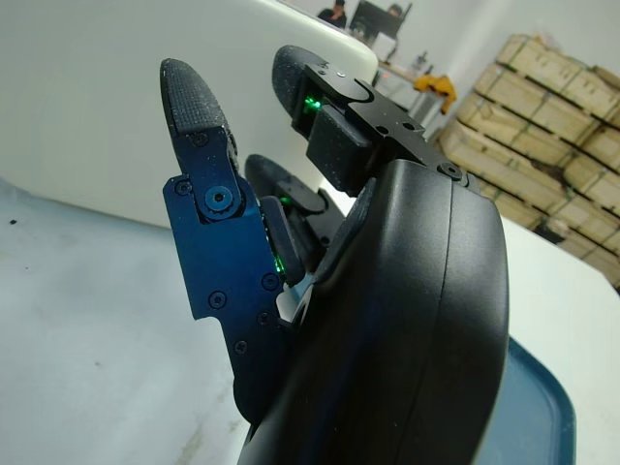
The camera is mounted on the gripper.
the toaster wall @ (88, 88)–the point at (139, 241) distance: 0.10 m.
camera-nearest of the point at (214, 325) and the point at (322, 41): The point at (322, 41).
closest to lens, the point at (49, 283) or the point at (61, 199): The point at (49, 283).
the toaster wall @ (88, 88) distance from viewpoint: 0.16 m.
depth of the point at (139, 241): 0.21 m.
the point at (272, 42) depth value: 0.15 m.
